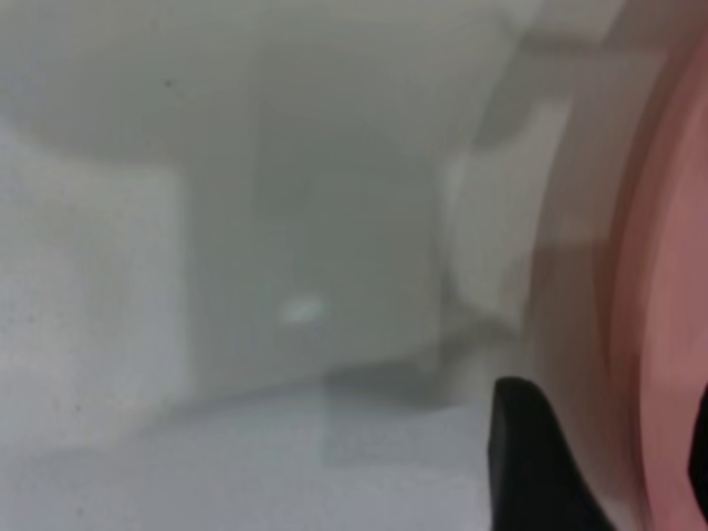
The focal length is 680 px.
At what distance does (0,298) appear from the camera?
132mm

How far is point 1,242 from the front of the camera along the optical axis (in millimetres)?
131

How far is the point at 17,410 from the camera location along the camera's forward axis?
13.5 cm

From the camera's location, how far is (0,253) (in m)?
0.13
